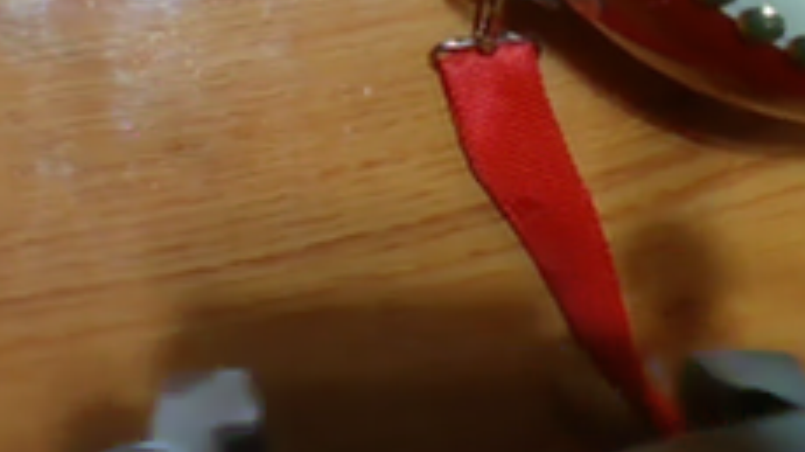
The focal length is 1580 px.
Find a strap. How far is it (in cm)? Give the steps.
Pixel: (491, 75)
Edge pixels: (479, 45), (609, 382)
Span in the image = √((609 - 479)² + (382 - 45)²) = 361 px
Actual span ≈ 9.7 cm
Depth = focal length × actual span / span in the image = 1580 × 9.7 / 361 = 42.5 cm
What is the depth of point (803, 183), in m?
0.430
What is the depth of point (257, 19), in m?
0.427
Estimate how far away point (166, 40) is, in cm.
42.6
